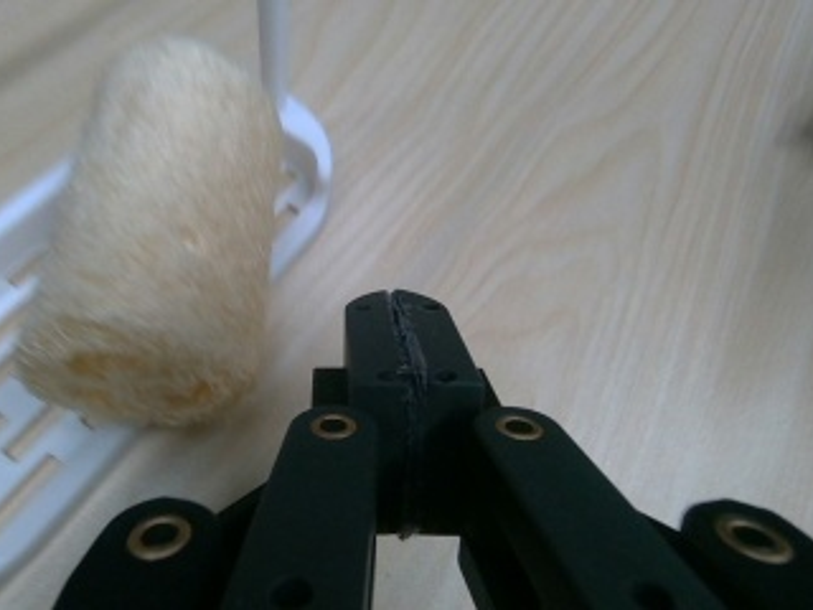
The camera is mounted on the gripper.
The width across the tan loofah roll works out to 4cm.
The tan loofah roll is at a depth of 11cm.
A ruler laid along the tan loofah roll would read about 8cm.
